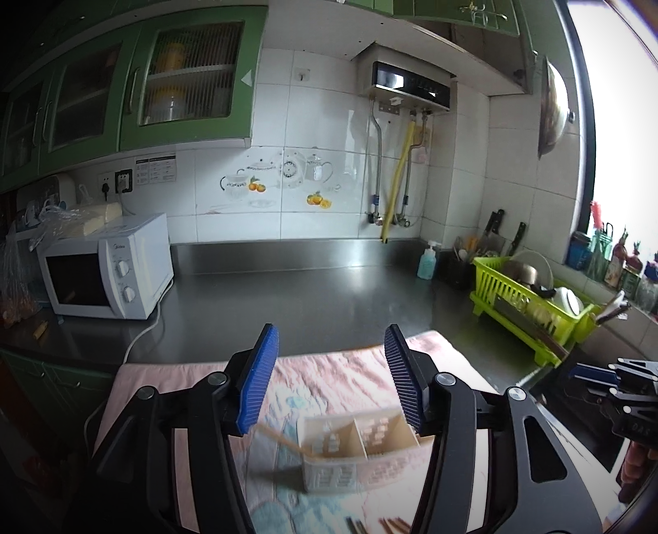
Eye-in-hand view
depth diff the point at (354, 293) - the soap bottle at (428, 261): -14.3 centimeters
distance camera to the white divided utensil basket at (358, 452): 22.9 centimeters
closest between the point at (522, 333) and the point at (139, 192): The point at (522, 333)
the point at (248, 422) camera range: 6.8 centimeters
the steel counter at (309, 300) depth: 78.9 centimeters
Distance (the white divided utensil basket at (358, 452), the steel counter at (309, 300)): 57.8 centimeters
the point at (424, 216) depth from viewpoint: 111.3 centimeters
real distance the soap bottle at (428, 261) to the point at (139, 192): 118.7 centimeters
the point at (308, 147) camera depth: 87.8 centimeters
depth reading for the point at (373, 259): 112.0 centimeters
